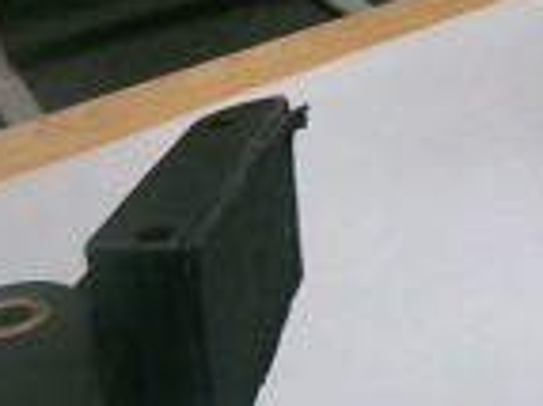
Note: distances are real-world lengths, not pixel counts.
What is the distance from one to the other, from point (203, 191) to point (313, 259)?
294mm

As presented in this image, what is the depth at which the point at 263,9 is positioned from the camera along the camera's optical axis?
80.67 inches

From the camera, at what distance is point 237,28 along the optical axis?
1.976 meters

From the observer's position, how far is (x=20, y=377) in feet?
0.236

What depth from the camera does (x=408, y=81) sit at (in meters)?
0.493

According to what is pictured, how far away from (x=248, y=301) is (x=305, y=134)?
0.370m

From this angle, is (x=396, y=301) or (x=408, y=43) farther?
(x=408, y=43)

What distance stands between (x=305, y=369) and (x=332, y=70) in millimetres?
232

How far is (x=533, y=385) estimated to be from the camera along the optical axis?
12.20 inches

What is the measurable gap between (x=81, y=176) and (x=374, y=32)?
22.7cm

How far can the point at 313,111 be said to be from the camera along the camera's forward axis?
1.549 ft

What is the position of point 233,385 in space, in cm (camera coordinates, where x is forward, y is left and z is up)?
(8.7, 0.3, -1.9)

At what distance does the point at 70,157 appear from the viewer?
0.476 m

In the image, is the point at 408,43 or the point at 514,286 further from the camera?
the point at 408,43

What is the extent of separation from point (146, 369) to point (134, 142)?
15.30 inches

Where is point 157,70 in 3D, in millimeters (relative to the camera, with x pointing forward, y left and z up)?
(1854, 227, 282)

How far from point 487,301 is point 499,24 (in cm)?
26.3

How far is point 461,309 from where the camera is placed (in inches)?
13.59

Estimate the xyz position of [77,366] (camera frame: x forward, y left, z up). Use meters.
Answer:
(0.072, 0.015, -0.013)

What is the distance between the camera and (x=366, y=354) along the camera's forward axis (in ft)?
1.090
